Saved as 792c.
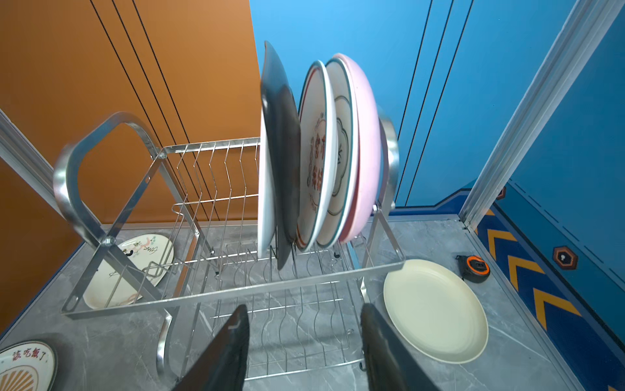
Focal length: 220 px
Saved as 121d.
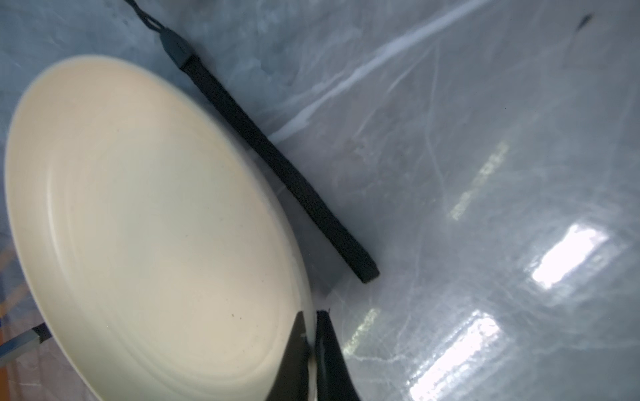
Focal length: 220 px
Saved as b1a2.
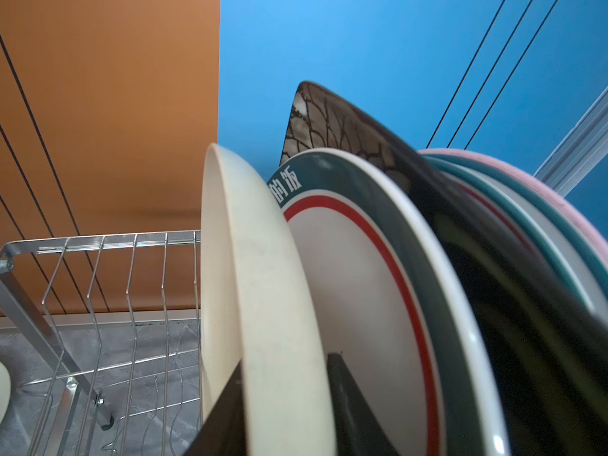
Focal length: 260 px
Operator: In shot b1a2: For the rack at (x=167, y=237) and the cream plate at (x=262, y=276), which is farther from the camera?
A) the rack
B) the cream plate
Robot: A
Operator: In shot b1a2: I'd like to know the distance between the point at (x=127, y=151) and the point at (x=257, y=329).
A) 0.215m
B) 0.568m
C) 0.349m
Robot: C
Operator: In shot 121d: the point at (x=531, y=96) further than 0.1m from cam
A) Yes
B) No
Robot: B
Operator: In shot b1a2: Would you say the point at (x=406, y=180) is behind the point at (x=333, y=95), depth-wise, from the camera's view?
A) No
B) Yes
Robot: A
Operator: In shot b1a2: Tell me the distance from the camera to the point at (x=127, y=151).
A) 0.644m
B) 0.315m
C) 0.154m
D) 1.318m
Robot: B
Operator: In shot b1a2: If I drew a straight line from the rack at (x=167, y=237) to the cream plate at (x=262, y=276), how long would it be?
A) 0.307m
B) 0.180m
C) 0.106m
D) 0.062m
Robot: B
